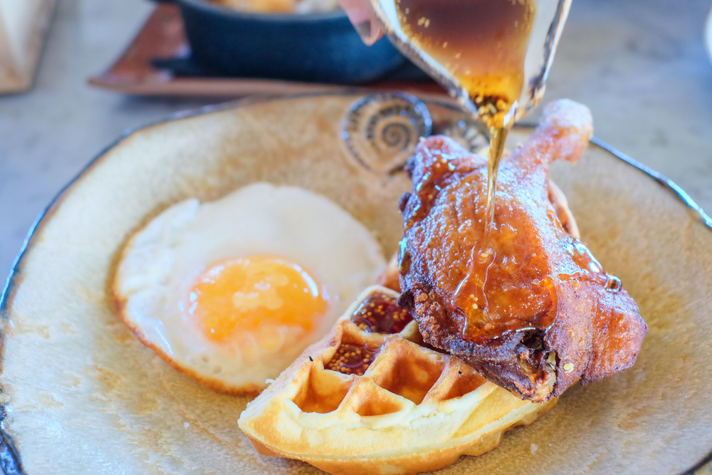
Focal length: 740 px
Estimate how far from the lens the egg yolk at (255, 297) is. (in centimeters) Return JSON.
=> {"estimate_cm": 26}
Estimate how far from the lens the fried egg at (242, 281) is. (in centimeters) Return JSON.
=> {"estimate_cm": 27}
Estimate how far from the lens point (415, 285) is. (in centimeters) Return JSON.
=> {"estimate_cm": 21}
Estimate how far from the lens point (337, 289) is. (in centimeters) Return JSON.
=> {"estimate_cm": 27}
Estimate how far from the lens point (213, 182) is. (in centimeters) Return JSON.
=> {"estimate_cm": 30}
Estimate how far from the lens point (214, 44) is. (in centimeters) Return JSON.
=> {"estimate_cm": 35}
